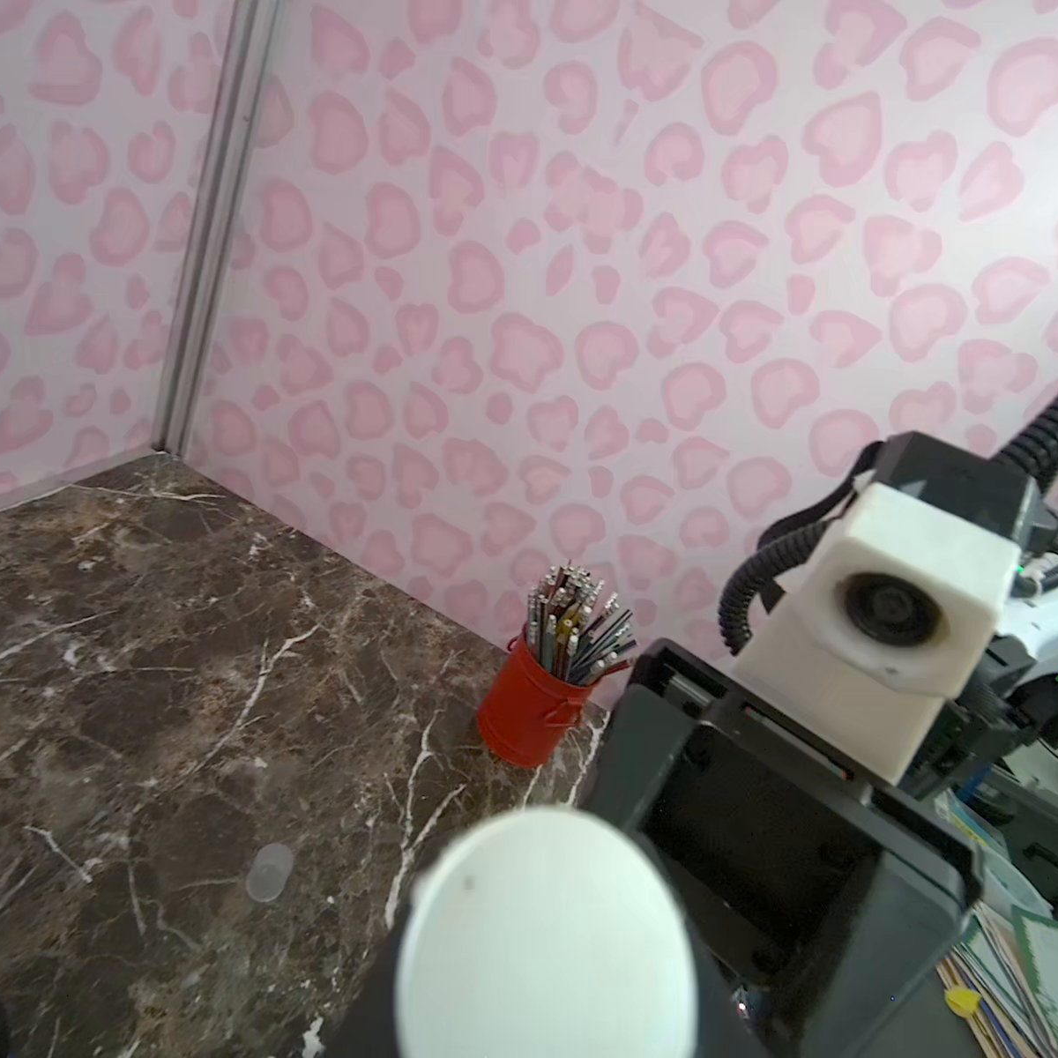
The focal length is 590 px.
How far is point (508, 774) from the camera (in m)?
0.595
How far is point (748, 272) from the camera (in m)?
0.624
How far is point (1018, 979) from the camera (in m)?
0.653
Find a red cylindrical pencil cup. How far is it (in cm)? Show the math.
Position in the image: (533, 707)
Opposite edges: (493, 685), (563, 735)
Span in the image = sqrt((563 - 493)^2 + (735 - 685)^2) = 86 px
Real span ≈ 8.3 cm
Depth = focal length * real span / span in the image = 590 * 8.3 / 86 = 56.9 cm
